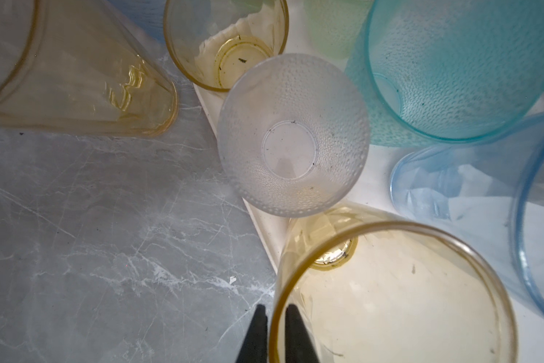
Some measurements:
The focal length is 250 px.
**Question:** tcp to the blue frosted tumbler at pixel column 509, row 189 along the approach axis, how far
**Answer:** Estimated 1.1 centimeters.

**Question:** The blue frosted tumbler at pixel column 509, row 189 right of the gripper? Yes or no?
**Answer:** Yes.

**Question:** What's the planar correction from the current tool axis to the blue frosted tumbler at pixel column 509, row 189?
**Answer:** Shift 8.1 centimeters to the right and 4.7 centimeters up.

